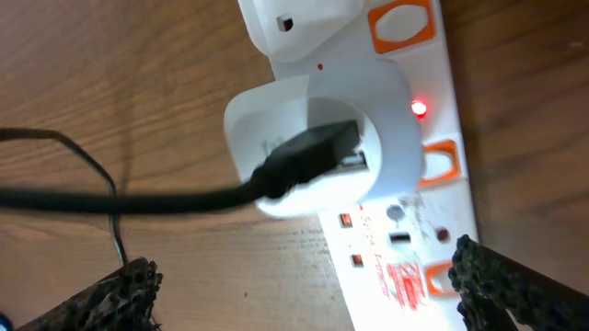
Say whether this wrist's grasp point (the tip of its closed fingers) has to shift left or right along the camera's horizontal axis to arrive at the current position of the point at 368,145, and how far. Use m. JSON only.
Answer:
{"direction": "right", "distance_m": 0.022}

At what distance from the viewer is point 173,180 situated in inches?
8.16

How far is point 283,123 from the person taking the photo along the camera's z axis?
93 mm

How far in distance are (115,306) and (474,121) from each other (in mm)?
143

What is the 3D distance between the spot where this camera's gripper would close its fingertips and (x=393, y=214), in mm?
56

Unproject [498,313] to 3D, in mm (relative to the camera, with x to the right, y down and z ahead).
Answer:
(53, 38, 76)

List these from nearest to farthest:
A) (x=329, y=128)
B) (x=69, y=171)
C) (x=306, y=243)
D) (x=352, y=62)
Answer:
(x=329, y=128), (x=352, y=62), (x=306, y=243), (x=69, y=171)

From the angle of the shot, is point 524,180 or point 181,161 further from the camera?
point 181,161

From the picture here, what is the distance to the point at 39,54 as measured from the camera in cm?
21.3

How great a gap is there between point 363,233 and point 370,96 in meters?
0.074

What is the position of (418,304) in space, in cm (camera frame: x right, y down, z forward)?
(5.9, 6.6, 13.9)

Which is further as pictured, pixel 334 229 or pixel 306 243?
pixel 306 243

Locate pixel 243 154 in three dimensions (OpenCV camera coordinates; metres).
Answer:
(-0.017, -0.004, 0.106)

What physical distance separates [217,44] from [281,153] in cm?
11.5

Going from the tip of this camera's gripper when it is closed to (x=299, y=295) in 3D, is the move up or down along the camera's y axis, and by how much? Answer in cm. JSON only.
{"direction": "down", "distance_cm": 5.5}

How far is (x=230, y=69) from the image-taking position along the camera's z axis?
0.526ft

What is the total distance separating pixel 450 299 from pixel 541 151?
0.074 m

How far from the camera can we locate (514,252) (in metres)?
0.139

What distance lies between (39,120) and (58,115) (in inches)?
1.10

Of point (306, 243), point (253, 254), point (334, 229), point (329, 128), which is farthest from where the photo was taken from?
point (253, 254)

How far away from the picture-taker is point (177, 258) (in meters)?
0.239

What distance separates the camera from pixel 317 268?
0.188 meters

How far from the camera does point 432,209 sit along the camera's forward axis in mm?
121

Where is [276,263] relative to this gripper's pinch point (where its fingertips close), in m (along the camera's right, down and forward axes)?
(-0.010, 0.032, 0.105)

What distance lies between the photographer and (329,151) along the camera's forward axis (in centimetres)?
6.8

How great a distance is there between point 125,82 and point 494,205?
21.9 cm

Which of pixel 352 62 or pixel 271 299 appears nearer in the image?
pixel 352 62
